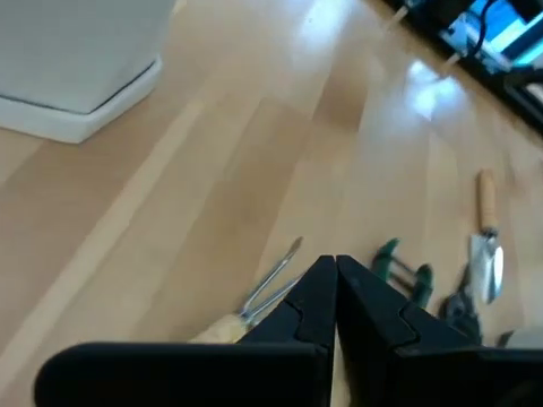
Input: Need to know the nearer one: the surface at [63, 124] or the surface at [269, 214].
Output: The surface at [63, 124]
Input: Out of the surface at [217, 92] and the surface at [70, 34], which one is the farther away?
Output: The surface at [217, 92]
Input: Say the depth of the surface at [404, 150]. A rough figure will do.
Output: Around 376 mm
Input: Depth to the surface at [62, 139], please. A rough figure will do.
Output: Around 213 mm
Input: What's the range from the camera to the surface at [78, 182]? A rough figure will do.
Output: Around 209 mm
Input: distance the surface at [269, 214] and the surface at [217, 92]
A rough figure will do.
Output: Around 106 mm
